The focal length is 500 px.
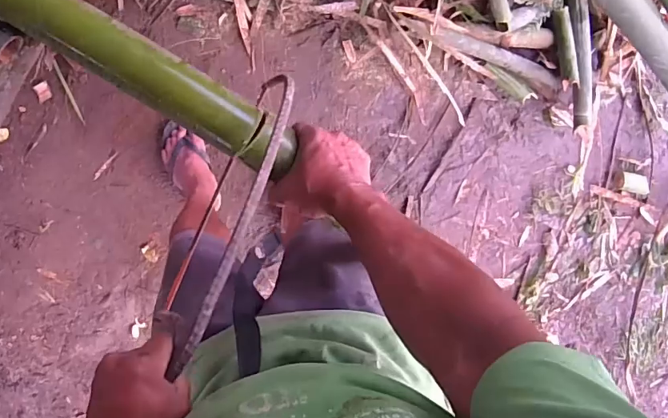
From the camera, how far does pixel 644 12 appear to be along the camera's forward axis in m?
0.493

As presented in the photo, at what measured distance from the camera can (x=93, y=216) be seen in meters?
1.137

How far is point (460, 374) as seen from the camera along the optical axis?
0.326m

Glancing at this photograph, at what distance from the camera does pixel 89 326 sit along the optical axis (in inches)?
46.42

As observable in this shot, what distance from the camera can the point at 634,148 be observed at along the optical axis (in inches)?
51.87

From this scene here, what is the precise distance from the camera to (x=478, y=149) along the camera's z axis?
1.245 metres

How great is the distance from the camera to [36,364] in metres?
1.154

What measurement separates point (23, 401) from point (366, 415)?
1379 mm

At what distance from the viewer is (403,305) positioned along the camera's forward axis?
1.264 feet

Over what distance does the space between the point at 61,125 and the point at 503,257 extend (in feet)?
4.055

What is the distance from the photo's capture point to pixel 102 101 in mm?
1063

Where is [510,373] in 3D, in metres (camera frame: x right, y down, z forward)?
(0.108, 0.096, 0.271)

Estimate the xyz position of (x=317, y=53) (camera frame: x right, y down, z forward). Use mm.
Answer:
(-33, -355, 1092)

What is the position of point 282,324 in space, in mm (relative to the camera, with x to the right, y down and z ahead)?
(-52, 117, 490)

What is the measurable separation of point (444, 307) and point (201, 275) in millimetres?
717
